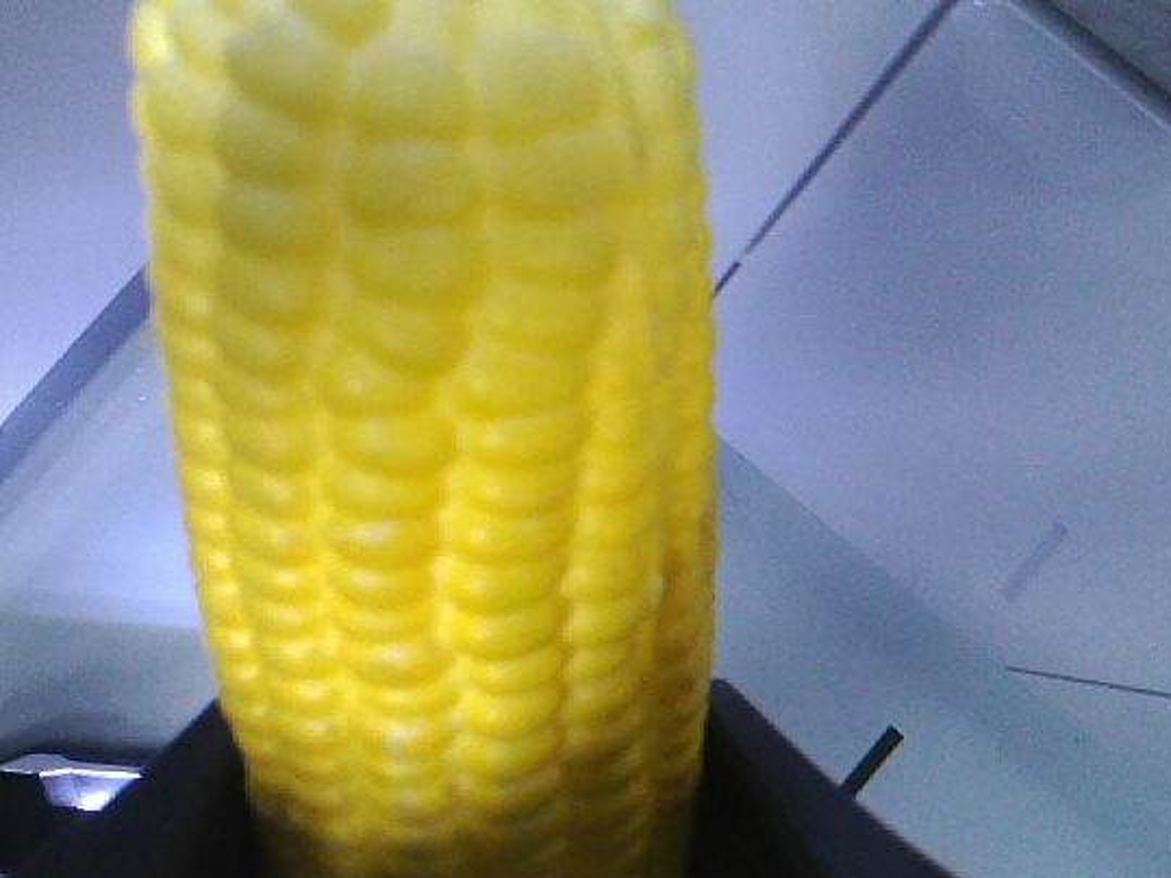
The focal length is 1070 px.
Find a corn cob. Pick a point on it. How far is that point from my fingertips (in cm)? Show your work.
Where the fingertips would meet: pixel (487, 754), depth ≈ 12.0 cm
Corn cob: pixel (431, 266), depth ≈ 7.0 cm
Forward = object depth - fingertip depth = 7.0 - 12.0 = -5.0 cm
Right of the fingertips ≈ -0.4 cm
Down from the fingertips ≈ -4.5 cm
Distance = √(forward² + right² + down²) = √((-5.0)² + (-0.4)² + (-4.5)²) = 6.7 cm
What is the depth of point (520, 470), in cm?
7.6
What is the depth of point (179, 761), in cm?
9.3
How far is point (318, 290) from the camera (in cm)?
7.1
